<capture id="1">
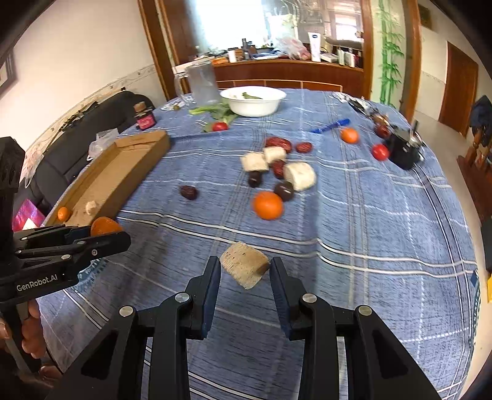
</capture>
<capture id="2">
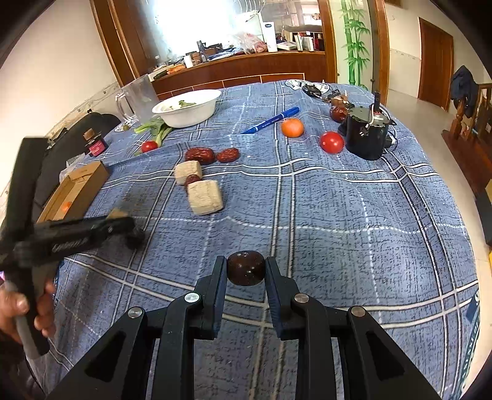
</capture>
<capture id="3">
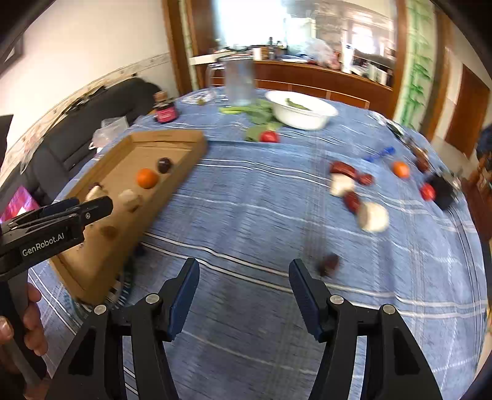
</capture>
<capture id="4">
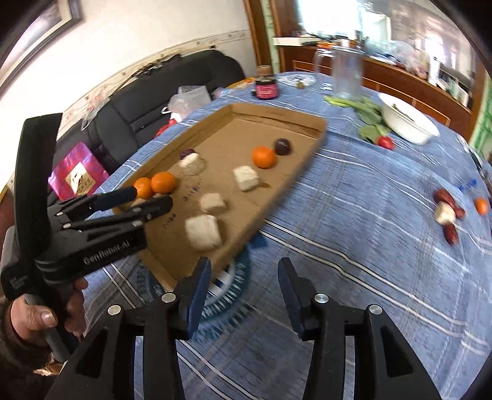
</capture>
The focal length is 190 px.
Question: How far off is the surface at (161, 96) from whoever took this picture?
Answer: about 90.1 centimeters

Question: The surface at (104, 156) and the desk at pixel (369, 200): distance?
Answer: about 119.4 centimeters

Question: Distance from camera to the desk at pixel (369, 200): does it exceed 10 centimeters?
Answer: yes

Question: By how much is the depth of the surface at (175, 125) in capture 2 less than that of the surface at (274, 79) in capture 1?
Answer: 44.8 centimeters

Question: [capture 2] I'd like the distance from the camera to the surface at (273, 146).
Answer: about 23.5 centimeters

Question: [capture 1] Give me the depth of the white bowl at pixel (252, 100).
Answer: about 34.4 centimeters

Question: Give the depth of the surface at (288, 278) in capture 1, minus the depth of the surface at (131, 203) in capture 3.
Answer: -13.5 centimeters

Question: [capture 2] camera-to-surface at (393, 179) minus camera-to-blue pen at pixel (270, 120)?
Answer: about -12.5 centimeters

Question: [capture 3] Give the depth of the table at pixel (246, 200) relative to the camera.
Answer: about 23.8 centimeters

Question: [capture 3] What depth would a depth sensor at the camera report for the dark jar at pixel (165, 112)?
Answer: about 41.6 centimeters

